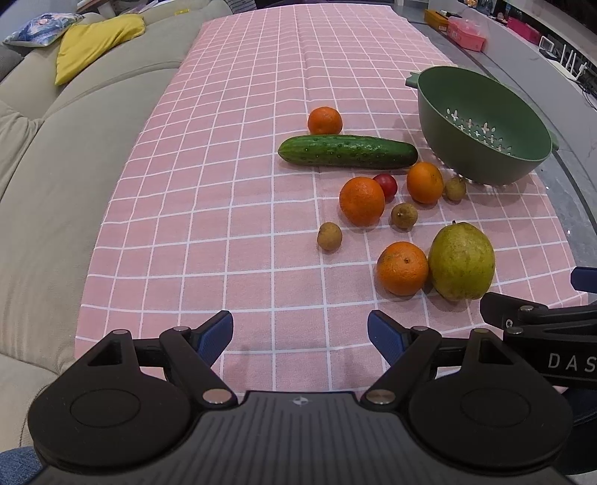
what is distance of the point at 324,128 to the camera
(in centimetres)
31.0 cm.

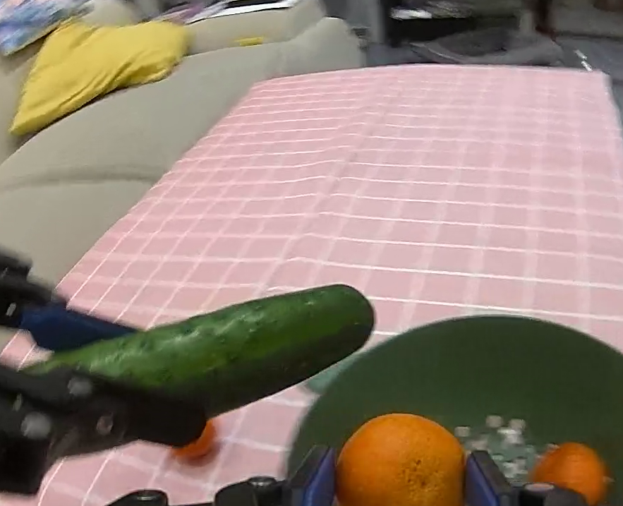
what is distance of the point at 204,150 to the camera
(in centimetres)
78.7 cm.

